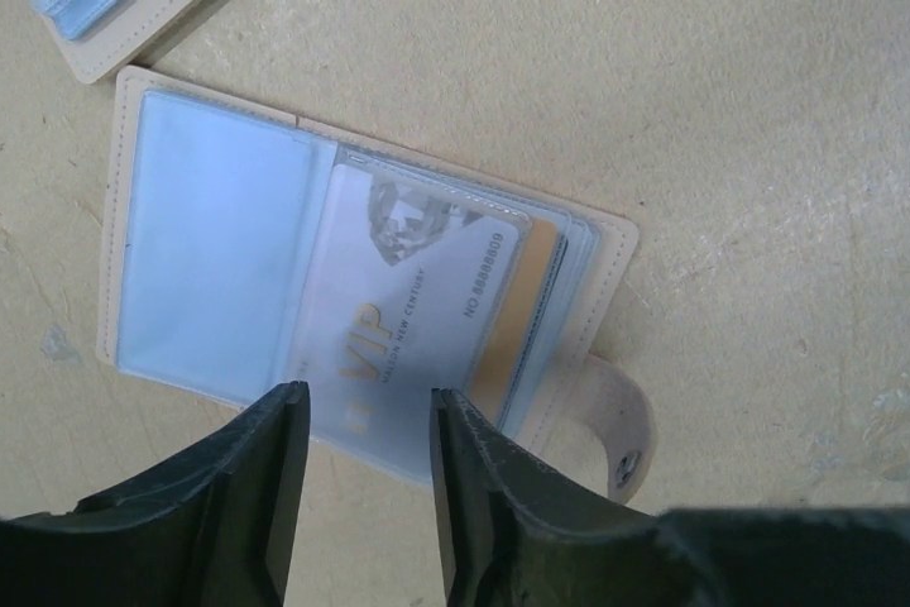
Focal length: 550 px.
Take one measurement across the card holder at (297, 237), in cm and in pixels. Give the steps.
Physical span ≈ 16.7 cm
Edge pixels: (106, 218), (586, 371)
Apparent span = √((586 - 106)² + (371 - 218)²) = 504 px
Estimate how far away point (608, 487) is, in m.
0.161
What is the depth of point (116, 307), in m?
0.197
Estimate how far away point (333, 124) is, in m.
0.159
